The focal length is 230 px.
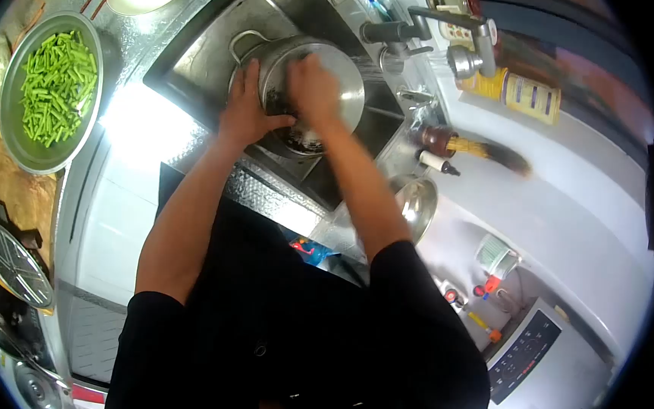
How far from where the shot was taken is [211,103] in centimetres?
48.8

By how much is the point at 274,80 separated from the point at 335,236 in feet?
1.561

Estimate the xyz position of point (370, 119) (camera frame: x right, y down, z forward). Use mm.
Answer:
(187, -356, 930)

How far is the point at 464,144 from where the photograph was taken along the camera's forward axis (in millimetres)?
627

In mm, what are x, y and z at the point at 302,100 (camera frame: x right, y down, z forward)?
(-41, -180, 373)

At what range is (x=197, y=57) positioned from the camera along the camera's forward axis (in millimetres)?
401

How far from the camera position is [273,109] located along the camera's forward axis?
0.401 metres

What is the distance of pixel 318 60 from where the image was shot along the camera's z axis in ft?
1.154

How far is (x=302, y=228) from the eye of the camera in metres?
0.601

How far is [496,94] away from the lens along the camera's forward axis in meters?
0.436

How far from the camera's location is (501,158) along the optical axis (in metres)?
0.558

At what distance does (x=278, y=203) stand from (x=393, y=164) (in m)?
0.386

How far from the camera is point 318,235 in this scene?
2.145 ft

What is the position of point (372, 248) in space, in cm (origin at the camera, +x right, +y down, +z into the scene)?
(7.2, 6.9, 35.6)

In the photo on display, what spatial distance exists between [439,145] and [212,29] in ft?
2.363

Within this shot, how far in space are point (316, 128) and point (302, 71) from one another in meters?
0.105
